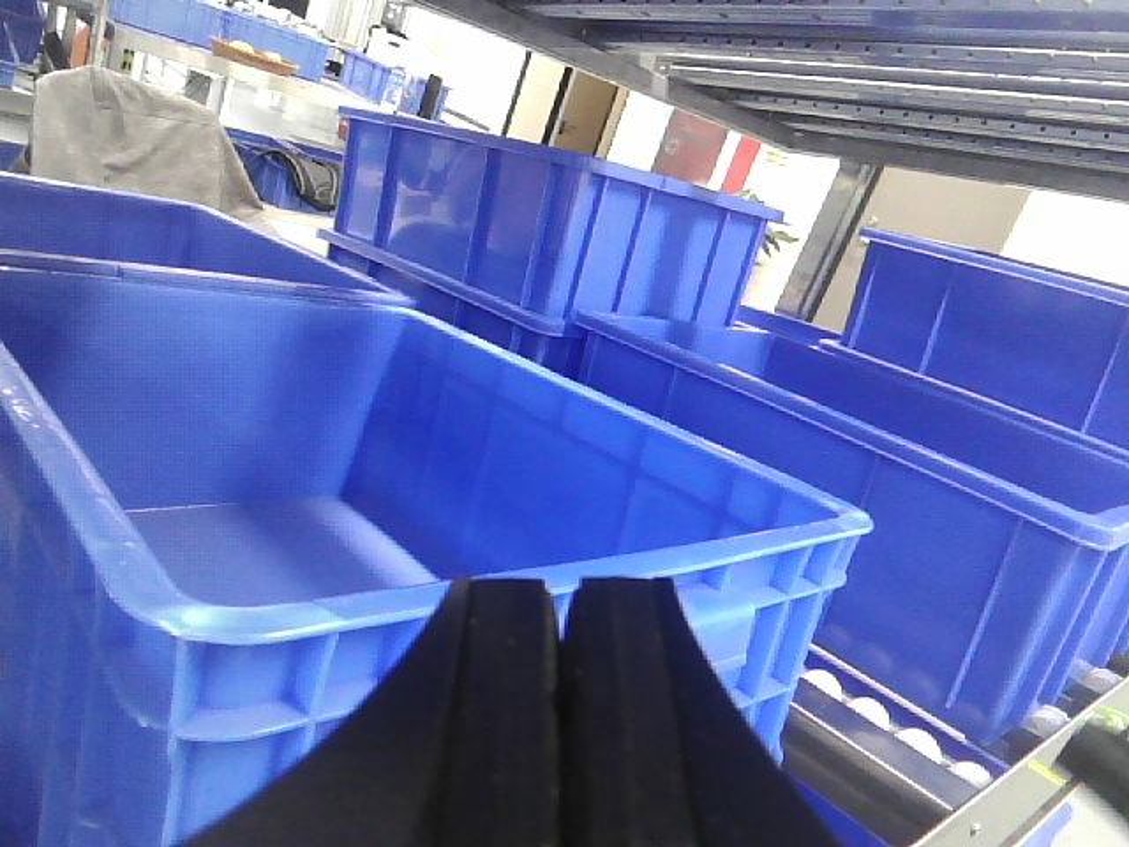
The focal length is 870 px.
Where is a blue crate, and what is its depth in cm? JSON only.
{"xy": [554, 230], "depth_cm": 82.0}
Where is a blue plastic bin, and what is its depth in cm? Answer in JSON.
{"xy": [547, 343], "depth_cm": 83.5}
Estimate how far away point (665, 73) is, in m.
1.281
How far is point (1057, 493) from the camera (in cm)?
81.5
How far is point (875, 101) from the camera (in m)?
1.119
